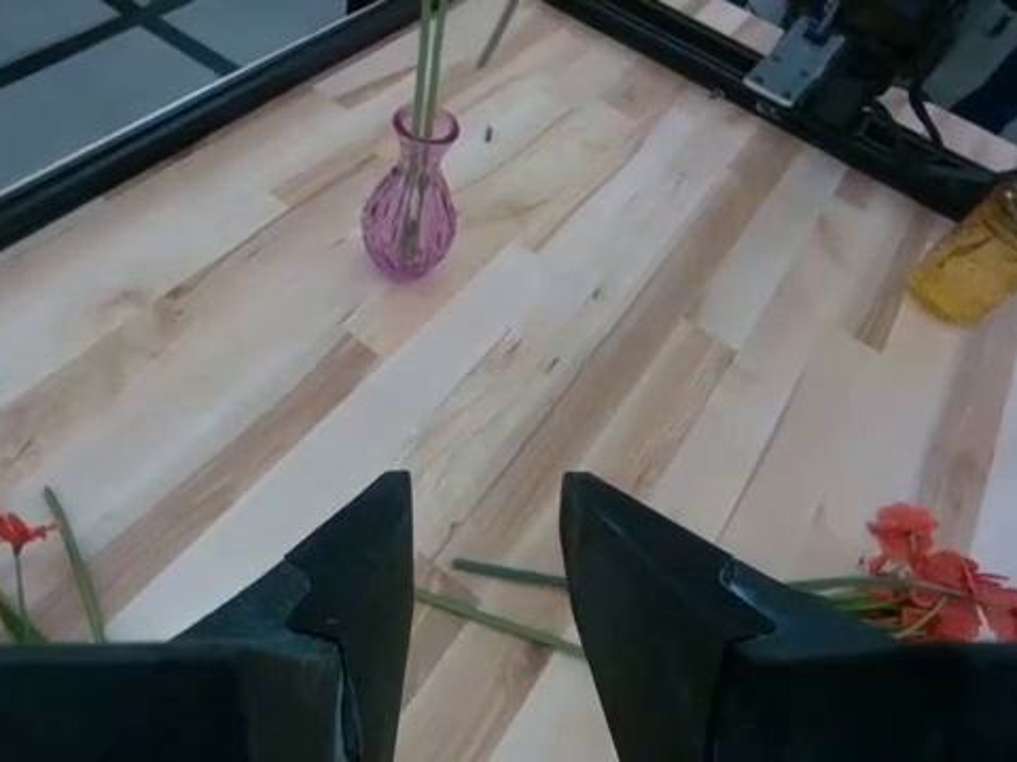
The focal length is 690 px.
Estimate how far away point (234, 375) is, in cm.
40.2
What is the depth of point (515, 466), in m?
0.399
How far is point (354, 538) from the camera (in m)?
0.081
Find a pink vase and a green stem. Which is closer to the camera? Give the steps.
Pink vase: pixel (409, 208), depth ≈ 41.5 cm
Green stem: pixel (433, 600), depth ≈ 34.8 cm
Depths: 34.8 < 41.5
Closer to the camera: green stem
